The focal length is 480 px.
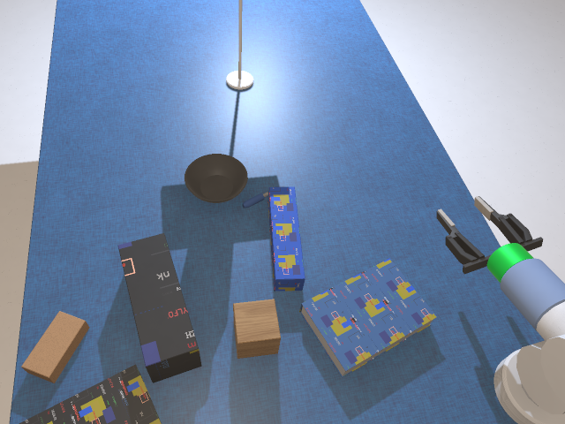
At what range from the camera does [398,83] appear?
1118 mm

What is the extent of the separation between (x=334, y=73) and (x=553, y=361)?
775 millimetres

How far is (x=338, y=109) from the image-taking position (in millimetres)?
1046

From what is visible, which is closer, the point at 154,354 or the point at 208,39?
the point at 154,354

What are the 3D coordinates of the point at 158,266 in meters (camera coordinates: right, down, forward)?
(-0.183, 0.080, 0.700)

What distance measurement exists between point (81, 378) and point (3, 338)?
80.2 cm

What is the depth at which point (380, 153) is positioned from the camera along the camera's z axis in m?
0.97

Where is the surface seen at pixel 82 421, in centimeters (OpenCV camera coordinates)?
(-25.4, 26.7, 60.2)

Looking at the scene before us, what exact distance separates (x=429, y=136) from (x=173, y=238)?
57.7 centimetres

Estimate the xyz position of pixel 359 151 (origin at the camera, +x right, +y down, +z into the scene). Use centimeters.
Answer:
(15.8, -12.3, 97.4)

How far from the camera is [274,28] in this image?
121.5cm

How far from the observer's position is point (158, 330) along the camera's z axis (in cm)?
64.1

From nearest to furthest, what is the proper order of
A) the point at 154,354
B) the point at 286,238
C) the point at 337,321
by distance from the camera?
the point at 154,354 < the point at 337,321 < the point at 286,238

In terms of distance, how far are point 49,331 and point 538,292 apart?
661 mm

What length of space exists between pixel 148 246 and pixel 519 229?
55.8cm

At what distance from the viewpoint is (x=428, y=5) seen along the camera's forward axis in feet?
8.27

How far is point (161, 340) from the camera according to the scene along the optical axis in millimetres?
634

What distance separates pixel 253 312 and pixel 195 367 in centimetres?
11.5

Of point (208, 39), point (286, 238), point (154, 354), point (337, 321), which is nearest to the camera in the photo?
point (154, 354)

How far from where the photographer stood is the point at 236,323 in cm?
66.6

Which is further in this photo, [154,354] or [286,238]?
[286,238]

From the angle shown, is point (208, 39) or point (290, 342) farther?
point (208, 39)

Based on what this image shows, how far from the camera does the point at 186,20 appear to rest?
1.21 metres
